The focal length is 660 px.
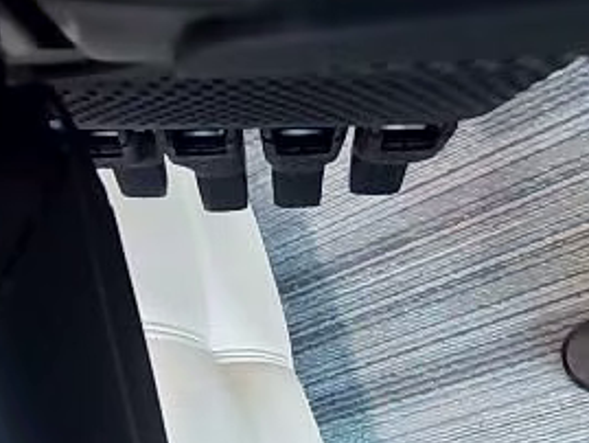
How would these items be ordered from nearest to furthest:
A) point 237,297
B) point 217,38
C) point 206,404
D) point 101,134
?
1. point 217,38
2. point 101,134
3. point 206,404
4. point 237,297

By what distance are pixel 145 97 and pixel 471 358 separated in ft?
1.933

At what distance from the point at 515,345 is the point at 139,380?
58.0 centimetres

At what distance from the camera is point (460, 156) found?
655 millimetres

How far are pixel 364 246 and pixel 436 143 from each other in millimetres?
569

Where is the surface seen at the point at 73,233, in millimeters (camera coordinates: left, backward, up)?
(21, -62, -1)

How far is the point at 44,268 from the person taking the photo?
0.056 metres

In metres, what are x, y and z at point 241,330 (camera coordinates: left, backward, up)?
(0.038, -0.477, -0.080)

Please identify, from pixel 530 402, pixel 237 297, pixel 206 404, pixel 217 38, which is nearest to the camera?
pixel 217 38

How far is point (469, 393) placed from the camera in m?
0.609

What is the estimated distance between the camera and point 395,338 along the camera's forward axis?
2.103 ft

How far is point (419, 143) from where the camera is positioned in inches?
4.24

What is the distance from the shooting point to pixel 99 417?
0.199ft

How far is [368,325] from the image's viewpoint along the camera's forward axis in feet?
2.139

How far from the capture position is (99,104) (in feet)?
0.231

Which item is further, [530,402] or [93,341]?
[530,402]

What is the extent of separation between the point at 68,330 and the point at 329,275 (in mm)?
623

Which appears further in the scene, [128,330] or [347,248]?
[347,248]

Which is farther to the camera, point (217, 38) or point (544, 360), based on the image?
point (544, 360)

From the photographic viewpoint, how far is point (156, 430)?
7.9 cm

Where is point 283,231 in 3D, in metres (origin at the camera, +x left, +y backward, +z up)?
(0.012, -0.703, -0.012)

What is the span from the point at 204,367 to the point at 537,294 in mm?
343

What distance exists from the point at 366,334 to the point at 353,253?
82 millimetres
